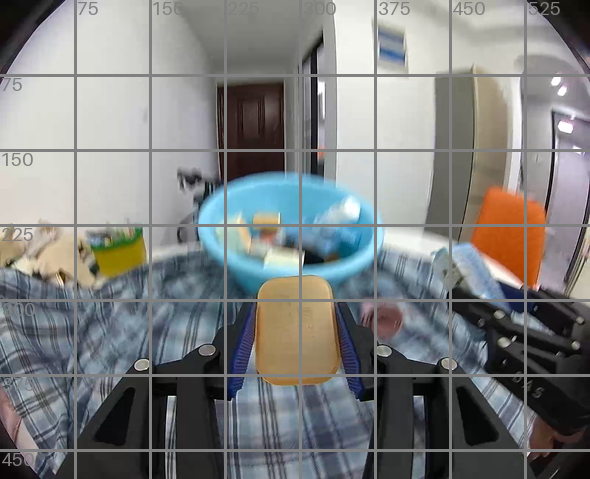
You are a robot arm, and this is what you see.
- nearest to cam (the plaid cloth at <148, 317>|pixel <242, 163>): the plaid cloth at <148, 317>
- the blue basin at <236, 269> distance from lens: 26.3 centimeters
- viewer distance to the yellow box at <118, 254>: 39.2 centimeters
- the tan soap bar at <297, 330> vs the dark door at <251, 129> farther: the dark door
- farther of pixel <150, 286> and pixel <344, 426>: pixel <150, 286>
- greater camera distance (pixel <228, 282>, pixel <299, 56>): pixel <299, 56>
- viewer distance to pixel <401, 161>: 160.7 centimeters
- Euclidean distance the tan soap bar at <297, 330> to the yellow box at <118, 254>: 48.6 centimeters
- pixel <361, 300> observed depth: 35.7 centimeters
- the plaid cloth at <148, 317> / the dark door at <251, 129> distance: 410.3 centimeters
